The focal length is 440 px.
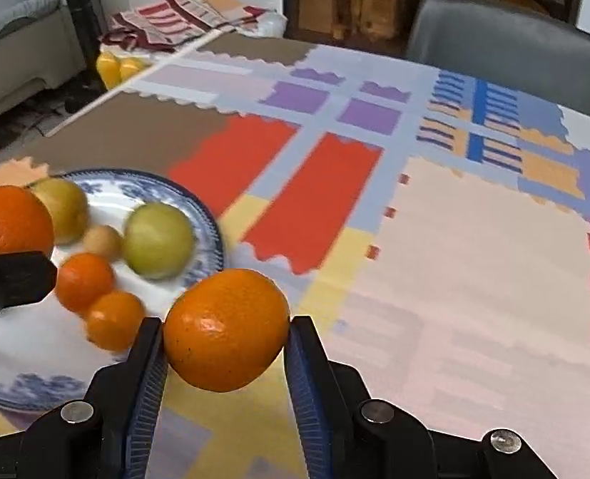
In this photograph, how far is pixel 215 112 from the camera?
45.1cm

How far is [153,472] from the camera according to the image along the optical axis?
7.53 inches

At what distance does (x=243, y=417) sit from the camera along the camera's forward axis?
8.63 inches

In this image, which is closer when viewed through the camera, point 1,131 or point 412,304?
point 412,304

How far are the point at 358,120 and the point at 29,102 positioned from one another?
2.111 meters

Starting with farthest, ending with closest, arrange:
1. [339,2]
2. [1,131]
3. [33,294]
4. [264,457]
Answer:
[1,131], [339,2], [264,457], [33,294]

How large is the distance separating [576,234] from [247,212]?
0.294 m

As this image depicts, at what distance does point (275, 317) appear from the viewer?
11.1cm

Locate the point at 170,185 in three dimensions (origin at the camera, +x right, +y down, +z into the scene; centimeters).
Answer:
(-9.7, -4.2, 33.4)

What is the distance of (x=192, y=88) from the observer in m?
0.499

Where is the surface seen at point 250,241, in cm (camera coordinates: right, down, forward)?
(-3.2, 0.1, 31.5)

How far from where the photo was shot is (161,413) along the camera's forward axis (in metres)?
0.215

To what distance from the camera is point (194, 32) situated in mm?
1282

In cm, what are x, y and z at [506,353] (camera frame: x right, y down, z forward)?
(13.8, 7.3, 25.4)

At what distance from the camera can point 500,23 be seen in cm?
56.4

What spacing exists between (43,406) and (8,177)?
25.9 centimetres

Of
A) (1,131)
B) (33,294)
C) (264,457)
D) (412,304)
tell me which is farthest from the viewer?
(1,131)

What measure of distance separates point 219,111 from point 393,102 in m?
0.202

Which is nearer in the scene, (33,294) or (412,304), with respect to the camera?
(33,294)

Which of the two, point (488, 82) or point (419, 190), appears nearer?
point (419, 190)

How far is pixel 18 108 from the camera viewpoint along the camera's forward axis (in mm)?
1853

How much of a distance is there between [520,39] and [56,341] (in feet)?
2.279

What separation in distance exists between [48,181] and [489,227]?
0.343m
